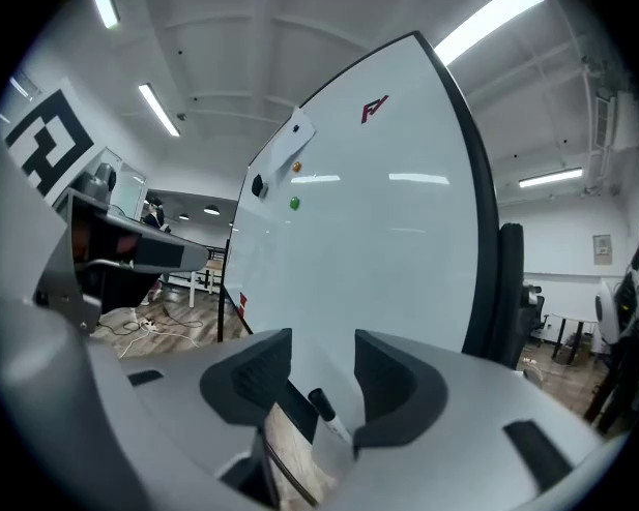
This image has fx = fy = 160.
### What distance separates the surface at (301, 290) from the camera? Report lengths in millimetres.
about 297 mm

### Checking: how far is the surface at (297, 312) from my camera right now? Report lengths in millimetres.
about 296 mm

### The surface at (357, 206) is how far from the camera? Report lengths in millimetres.
about 224 mm

### How far does the surface at (285, 122) lie from the point of view of this shot? Report lengths in millimetres.
about 617 mm

### In this photo, does the surface at (441, 157) lie less than 300 mm from the point the shot was taken from? Reply YES or NO.
YES

### I want to know how far the surface at (417, 204) is from the camera. Report lengths in millimetres.
about 157 mm

